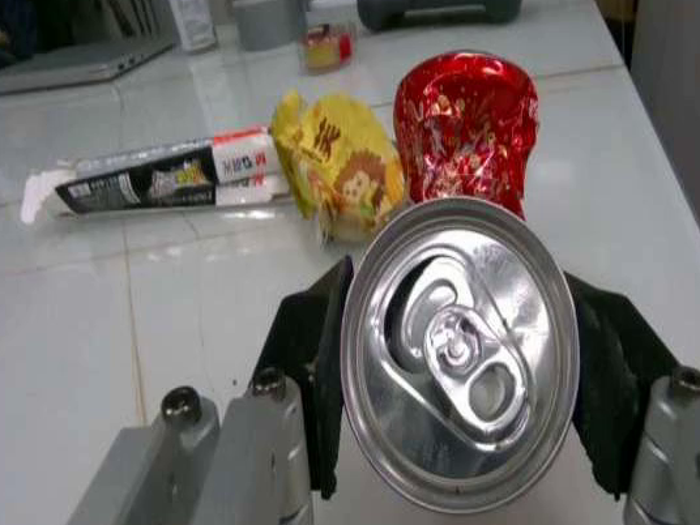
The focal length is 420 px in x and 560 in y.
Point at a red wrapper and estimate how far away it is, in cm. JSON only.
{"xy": [465, 120], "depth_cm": 13.2}
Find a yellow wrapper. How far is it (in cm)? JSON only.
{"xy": [337, 166], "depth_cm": 23.0}
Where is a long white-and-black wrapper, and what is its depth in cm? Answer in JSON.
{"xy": [156, 183], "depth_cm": 26.8}
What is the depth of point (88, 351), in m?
0.20
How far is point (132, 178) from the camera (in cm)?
26.9
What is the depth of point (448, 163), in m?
0.13
